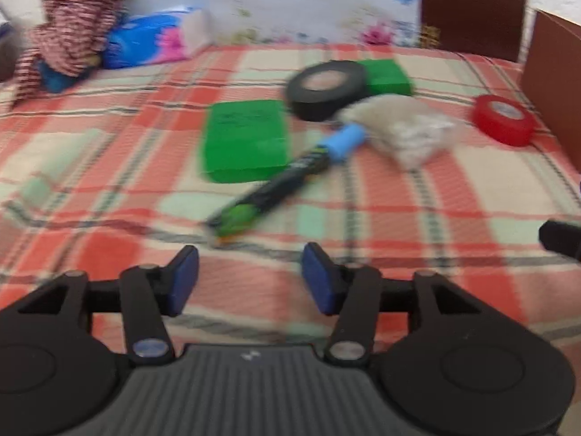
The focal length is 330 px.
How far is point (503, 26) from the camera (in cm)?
37.5
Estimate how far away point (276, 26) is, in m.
0.46
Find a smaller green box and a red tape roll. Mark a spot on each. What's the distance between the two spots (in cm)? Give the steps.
Smaller green box: at (246, 142), depth ~ 21.1 cm
Red tape roll: at (501, 118), depth ~ 23.2 cm
Difference in the image plane ~ 23.1 cm
Depth difference = 23.2 - 21.1 = 2.1 cm
Distance = sqrt(difference in the image plane**2 + depth difference**2) = sqrt(23.1**2 + 2.1**2) = 23.2 cm
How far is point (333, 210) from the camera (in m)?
0.18
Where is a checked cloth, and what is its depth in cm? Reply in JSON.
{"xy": [89, 178], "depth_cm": 22.6}
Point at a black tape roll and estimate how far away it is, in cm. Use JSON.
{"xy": [325, 88], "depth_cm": 26.4}
